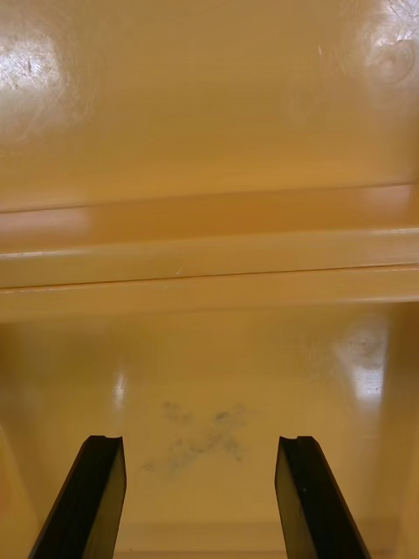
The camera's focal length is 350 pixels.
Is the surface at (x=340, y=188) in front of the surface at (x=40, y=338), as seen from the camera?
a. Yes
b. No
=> a
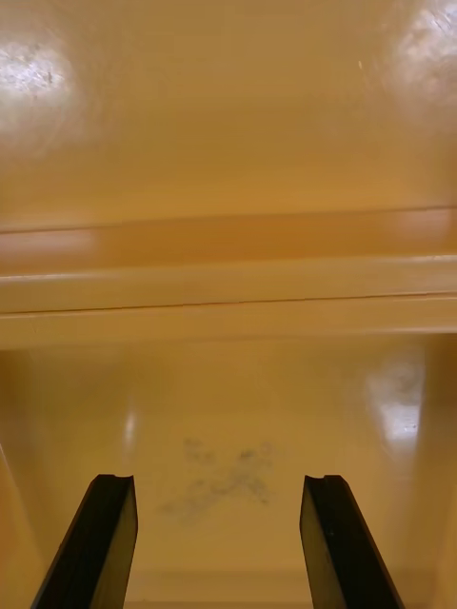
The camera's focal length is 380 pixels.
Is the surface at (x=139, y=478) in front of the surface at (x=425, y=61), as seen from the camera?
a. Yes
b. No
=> b
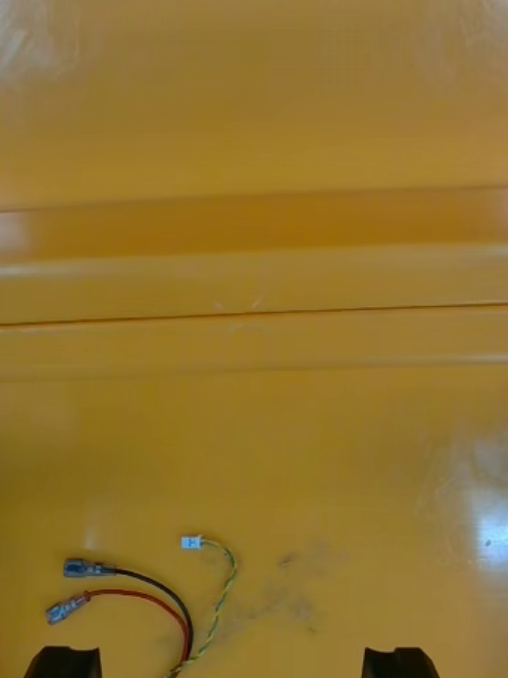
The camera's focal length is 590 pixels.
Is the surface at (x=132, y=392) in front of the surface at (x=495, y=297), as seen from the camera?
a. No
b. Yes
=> a
